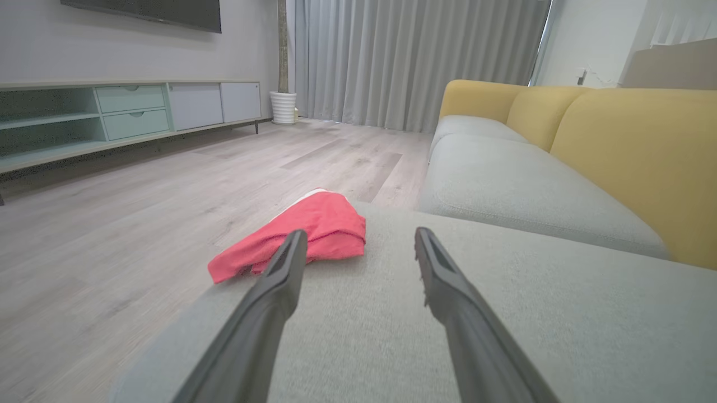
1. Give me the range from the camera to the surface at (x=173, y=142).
About 231.1 centimetres.
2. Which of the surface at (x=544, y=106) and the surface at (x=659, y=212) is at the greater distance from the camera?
The farther one is the surface at (x=544, y=106).
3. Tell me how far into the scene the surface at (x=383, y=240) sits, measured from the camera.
It's 42.1 centimetres away.
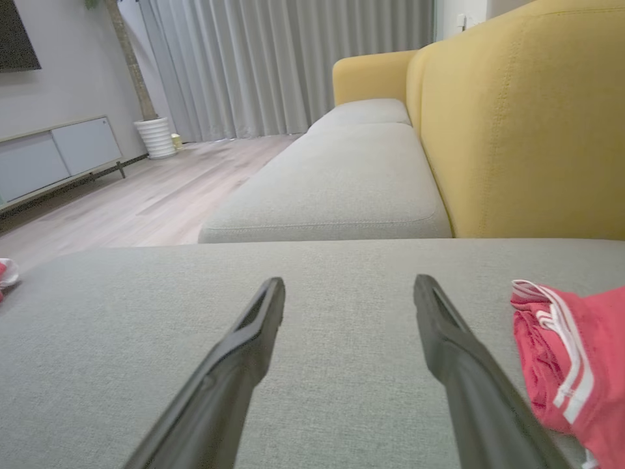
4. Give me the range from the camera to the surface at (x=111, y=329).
About 37.1 centimetres.
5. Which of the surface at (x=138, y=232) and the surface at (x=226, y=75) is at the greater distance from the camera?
The farther one is the surface at (x=226, y=75).
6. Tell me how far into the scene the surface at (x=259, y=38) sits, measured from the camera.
It's 361.5 centimetres away.
